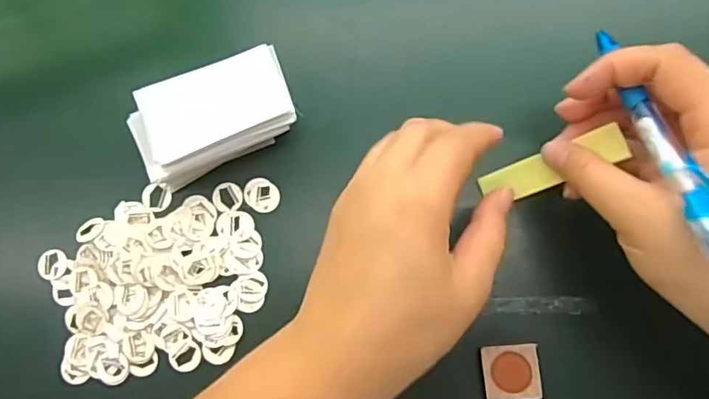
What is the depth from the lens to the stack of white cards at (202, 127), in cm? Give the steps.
Edge pixels: (137, 149), (290, 94)
Actual size across the line of sight: about 9.3 cm
Apparent size = sqrt((290 - 137)^2 + (149 - 94)^2) = 163 px
Focal length: about 540 px
Depth = focal length * actual size / apparent size = 540 * 9.3 / 163 = 30.8 cm
